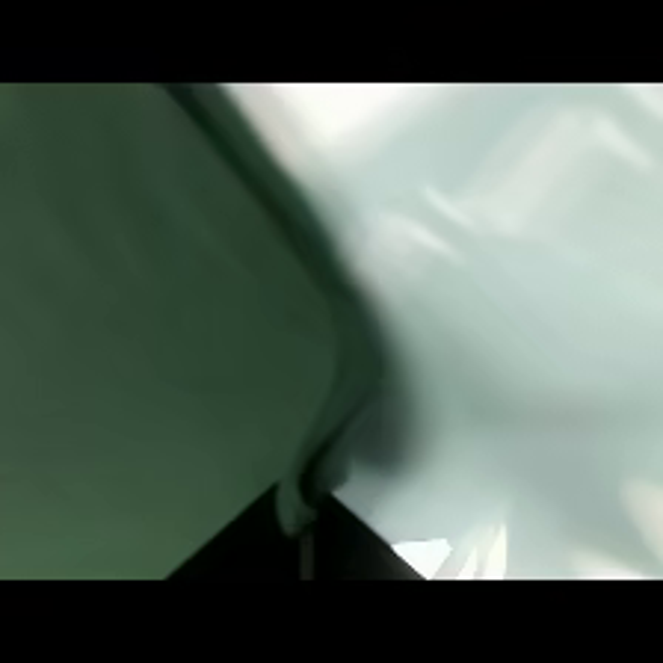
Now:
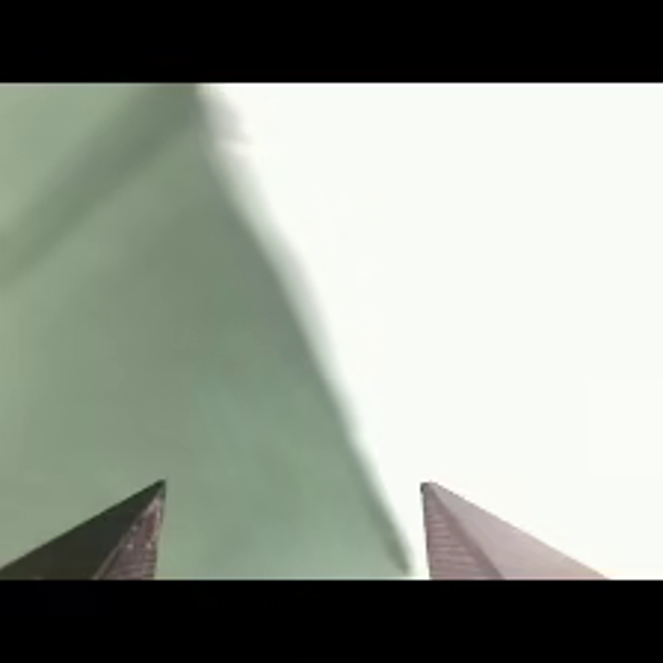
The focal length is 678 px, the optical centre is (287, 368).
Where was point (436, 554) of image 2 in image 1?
moved
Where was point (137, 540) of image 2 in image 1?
on the gripper
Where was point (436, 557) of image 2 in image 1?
moved
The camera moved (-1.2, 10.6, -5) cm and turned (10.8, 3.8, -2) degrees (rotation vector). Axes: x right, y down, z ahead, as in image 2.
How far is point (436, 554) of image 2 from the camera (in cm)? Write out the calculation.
Same point in image 1: it moved, so can't triangulate
Estimated depth: about 18.3 cm
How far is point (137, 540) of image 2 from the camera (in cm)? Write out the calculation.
Same point in image 1: it moves with the camera, so can't triangulate
Estimated depth: about 16.6 cm
